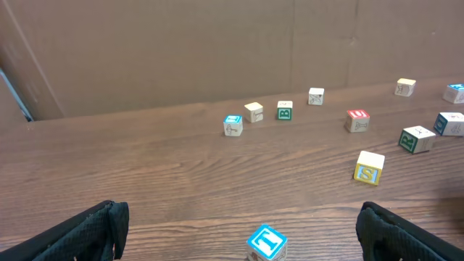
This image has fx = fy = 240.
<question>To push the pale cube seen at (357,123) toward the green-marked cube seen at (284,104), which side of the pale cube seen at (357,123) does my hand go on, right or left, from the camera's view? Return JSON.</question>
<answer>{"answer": "right"}</answer>
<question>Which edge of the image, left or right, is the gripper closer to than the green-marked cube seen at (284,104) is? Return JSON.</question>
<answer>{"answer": "left"}</answer>
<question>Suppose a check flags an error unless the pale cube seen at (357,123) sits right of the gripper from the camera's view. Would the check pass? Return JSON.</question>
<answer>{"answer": "yes"}</answer>
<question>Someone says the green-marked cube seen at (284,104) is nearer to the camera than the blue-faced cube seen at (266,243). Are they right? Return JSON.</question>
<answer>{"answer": "no"}</answer>
